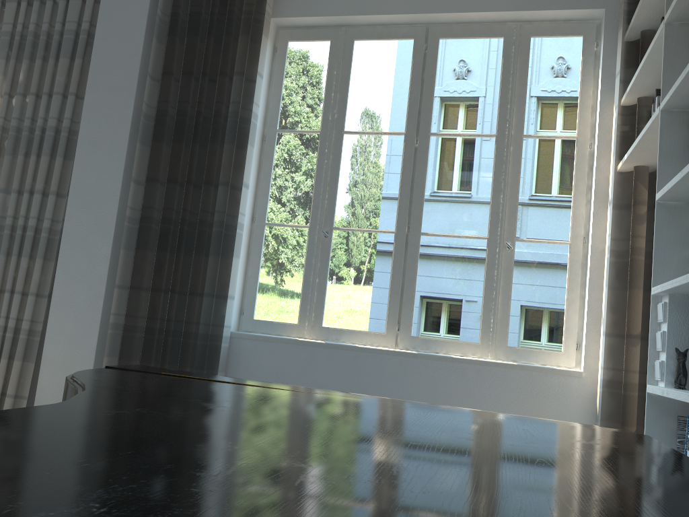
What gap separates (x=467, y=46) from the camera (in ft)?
11.7

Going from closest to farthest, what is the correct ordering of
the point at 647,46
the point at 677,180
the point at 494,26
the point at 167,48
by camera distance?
the point at 677,180, the point at 647,46, the point at 494,26, the point at 167,48

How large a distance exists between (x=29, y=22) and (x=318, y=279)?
2825 mm

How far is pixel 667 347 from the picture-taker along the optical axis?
2149 millimetres

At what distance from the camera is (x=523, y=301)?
3.30 metres

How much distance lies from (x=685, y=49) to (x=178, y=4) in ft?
9.63

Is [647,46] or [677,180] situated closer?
[677,180]

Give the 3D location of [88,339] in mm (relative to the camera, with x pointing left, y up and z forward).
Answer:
(1567, -450, 3653)

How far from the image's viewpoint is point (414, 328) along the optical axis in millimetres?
3421

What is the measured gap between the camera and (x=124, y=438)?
690mm

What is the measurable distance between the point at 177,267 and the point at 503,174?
1986mm

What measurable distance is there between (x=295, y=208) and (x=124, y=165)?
1122mm

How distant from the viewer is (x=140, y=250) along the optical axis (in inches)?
143

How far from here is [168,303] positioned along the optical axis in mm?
3547

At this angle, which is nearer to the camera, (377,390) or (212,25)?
(377,390)

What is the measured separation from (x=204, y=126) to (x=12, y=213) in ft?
4.69

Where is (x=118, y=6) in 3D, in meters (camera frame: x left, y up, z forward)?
(1.49, 1.72, 3.95)

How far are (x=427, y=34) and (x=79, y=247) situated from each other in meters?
2.54

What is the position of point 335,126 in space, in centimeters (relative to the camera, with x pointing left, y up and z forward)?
(6, 87, 370)

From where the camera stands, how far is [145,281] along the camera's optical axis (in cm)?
363

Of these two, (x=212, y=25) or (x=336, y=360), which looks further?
(x=212, y=25)

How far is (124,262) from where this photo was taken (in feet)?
12.2

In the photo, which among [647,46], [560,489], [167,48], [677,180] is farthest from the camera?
[167,48]
